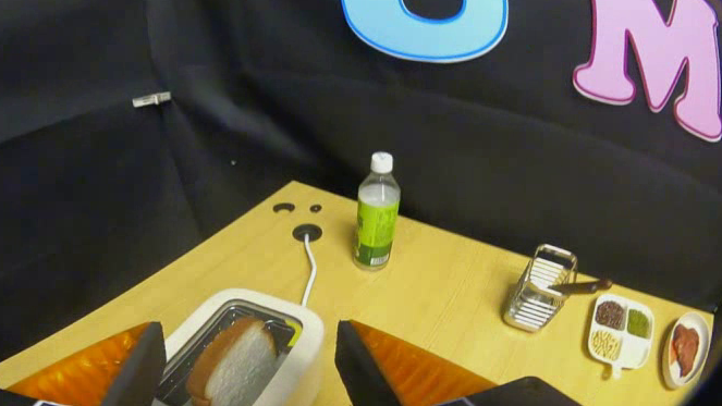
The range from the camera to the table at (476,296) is 20 in.
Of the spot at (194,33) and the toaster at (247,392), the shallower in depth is the toaster at (247,392).
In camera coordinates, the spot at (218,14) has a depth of 26 in.
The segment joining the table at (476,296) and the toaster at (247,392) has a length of 15 in.
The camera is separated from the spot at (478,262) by 22 in.
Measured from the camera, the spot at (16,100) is 17 in away.
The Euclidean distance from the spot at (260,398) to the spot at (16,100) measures 30 in.
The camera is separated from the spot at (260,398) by 8 in.
